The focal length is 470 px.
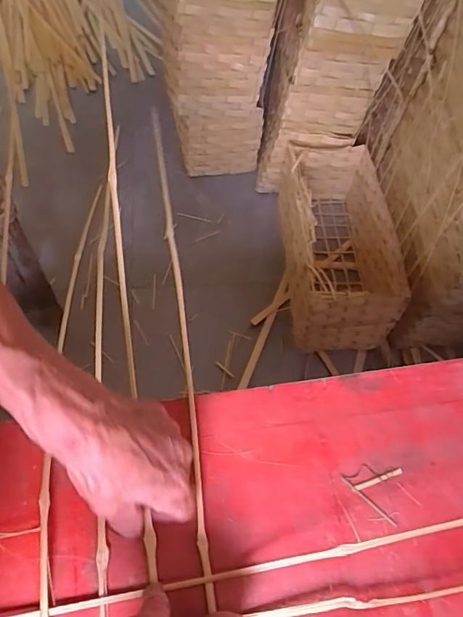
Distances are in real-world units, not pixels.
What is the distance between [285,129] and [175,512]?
0.89 metres

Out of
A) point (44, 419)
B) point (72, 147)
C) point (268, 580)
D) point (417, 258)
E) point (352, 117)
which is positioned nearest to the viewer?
point (44, 419)

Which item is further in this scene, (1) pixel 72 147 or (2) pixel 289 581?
(1) pixel 72 147

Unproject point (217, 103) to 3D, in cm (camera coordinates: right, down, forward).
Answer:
(-3.0, -44.1, 100.5)

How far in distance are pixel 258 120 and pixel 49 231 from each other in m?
0.55

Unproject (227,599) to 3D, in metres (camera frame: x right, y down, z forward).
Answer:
(-0.003, 0.227, 0.365)

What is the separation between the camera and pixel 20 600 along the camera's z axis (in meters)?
0.36

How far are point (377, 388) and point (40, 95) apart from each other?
127.1 cm

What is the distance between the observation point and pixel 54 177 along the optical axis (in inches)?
50.15

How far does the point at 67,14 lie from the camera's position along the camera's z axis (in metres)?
1.48

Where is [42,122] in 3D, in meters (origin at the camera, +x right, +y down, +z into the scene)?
(-0.508, -0.501, 1.258)

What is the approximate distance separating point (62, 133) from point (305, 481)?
1.17m

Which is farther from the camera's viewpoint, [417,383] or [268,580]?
[417,383]

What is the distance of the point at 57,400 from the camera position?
28.2 centimetres

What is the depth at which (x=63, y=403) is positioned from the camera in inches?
11.18

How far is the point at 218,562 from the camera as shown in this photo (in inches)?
14.92

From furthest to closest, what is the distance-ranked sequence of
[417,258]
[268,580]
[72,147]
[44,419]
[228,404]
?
[72,147]
[417,258]
[228,404]
[268,580]
[44,419]

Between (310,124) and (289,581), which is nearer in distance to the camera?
(289,581)

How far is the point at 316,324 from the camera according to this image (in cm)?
89.0

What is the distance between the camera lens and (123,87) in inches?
51.22

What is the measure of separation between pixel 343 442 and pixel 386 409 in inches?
2.13

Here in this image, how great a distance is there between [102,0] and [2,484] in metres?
1.63

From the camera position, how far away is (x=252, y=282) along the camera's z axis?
1.08m
